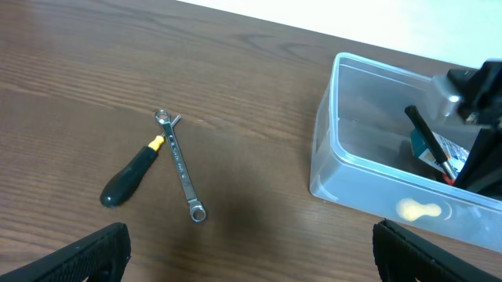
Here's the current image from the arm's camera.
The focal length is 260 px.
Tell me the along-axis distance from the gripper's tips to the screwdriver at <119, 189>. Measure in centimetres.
13.9 cm
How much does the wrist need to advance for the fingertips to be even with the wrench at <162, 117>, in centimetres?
25.5 cm
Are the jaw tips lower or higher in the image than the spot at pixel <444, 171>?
Lower
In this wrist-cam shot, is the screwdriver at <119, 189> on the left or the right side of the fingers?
Left
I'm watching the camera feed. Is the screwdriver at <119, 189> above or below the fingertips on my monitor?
Above
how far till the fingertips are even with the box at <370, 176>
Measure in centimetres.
12.3 cm
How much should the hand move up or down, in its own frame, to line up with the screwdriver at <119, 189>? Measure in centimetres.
8.5 cm down
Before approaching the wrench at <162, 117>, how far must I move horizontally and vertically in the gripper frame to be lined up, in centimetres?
12.3 cm to the left; 5.0 cm down
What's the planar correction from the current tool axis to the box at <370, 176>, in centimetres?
10.8 cm to the right; 5.8 cm down
